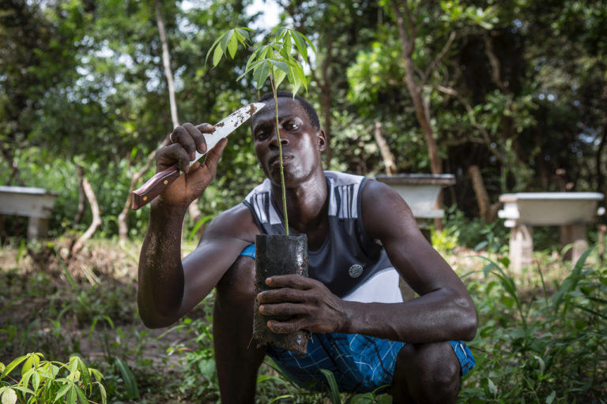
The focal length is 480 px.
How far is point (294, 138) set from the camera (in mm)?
1860

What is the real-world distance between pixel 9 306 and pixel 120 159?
18.2 feet

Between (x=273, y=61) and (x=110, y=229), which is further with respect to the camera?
(x=110, y=229)

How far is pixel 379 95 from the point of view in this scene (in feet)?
27.4

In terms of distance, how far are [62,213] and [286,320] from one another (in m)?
7.25

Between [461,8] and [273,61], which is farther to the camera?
[461,8]

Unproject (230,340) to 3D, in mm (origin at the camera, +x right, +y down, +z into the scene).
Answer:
(-280, 531, 1829)

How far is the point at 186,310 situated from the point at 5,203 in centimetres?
563

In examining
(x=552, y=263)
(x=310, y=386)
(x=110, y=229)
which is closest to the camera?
(x=310, y=386)

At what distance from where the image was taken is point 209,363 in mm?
2131

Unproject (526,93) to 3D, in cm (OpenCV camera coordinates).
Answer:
(365, -178, 782)

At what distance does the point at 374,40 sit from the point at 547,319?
264 inches

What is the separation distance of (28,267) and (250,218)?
373 centimetres

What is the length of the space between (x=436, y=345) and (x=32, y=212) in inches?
235

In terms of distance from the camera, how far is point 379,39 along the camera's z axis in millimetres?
6996

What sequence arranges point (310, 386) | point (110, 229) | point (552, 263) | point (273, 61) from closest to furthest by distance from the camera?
point (273, 61)
point (310, 386)
point (552, 263)
point (110, 229)

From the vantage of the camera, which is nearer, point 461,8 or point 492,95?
point 461,8

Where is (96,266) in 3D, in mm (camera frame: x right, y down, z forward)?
(-1955, 609, 4520)

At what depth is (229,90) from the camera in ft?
20.0

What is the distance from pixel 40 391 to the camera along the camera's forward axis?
4.62 ft

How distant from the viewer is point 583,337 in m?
2.05

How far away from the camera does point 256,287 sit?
4.41 ft

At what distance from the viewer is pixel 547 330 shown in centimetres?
271
